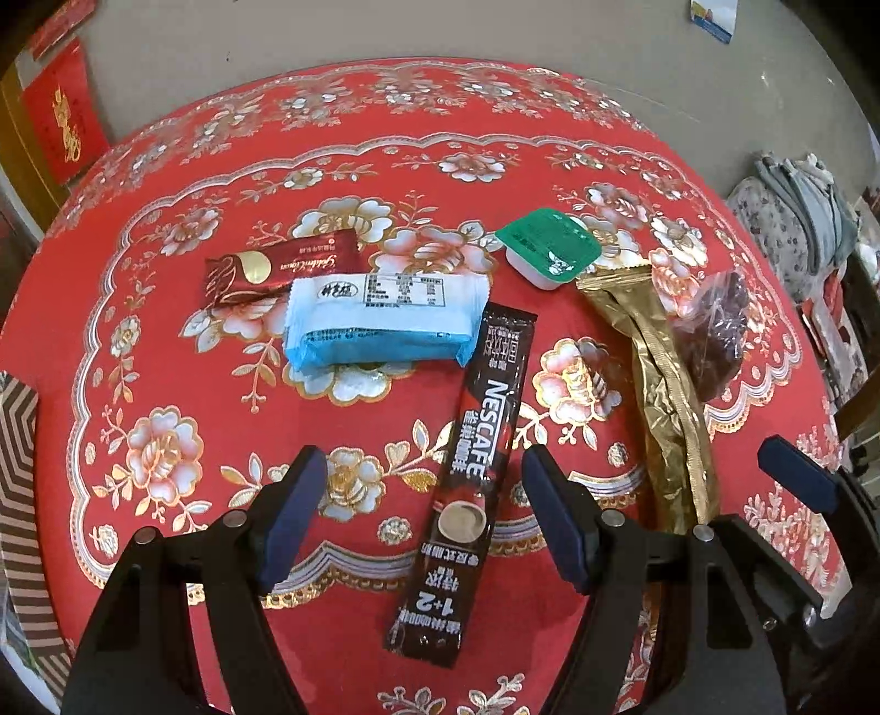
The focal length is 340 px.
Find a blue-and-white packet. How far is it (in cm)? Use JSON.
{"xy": [380, 319], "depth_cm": 12.6}
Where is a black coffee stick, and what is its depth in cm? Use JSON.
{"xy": [468, 484], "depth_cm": 11.3}
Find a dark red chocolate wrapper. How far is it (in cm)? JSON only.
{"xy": [274, 270], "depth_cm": 15.0}
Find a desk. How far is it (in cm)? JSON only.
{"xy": [164, 307], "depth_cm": 14.9}
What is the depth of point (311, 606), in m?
0.10
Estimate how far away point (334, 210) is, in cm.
18.4
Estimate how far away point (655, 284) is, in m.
0.17
